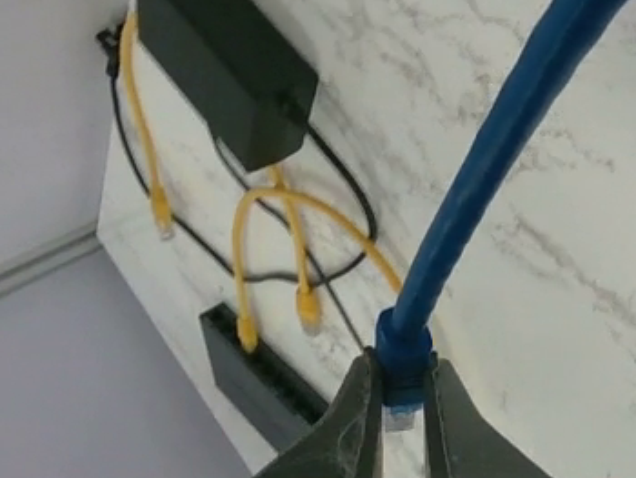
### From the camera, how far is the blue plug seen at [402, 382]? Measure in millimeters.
136

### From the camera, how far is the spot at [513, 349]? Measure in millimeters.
321

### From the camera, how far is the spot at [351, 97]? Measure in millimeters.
335

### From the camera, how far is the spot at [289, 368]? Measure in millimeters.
569

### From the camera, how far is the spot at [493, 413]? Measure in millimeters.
360

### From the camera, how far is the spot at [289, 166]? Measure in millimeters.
415

